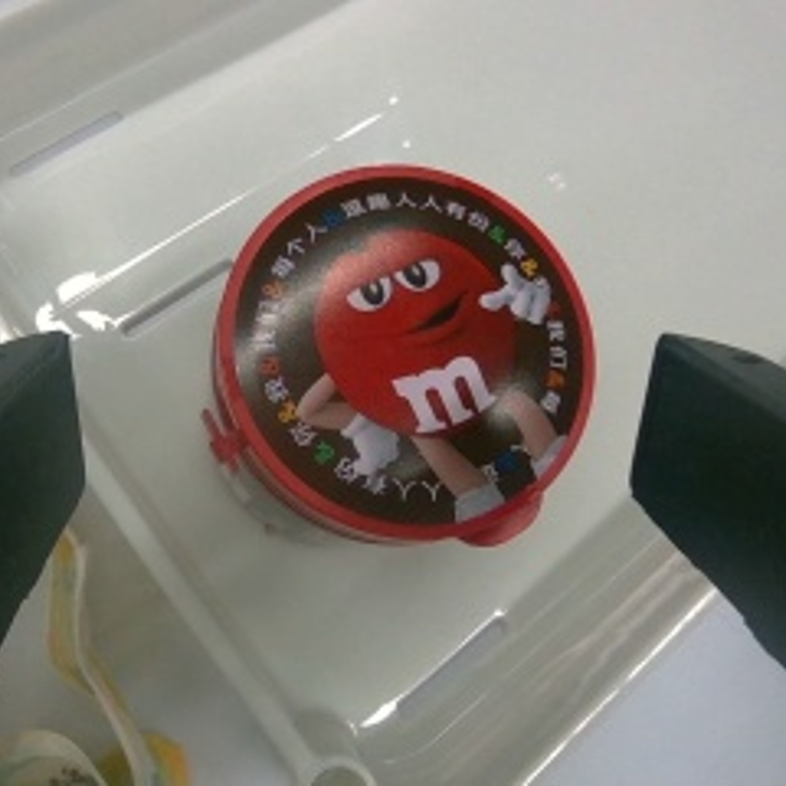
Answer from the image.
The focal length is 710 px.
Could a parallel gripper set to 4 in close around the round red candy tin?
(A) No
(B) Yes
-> B
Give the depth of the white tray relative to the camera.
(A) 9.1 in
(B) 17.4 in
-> A
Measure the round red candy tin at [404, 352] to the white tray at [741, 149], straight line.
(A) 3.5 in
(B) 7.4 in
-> B
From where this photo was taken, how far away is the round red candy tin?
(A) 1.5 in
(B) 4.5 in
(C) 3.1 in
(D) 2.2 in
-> B
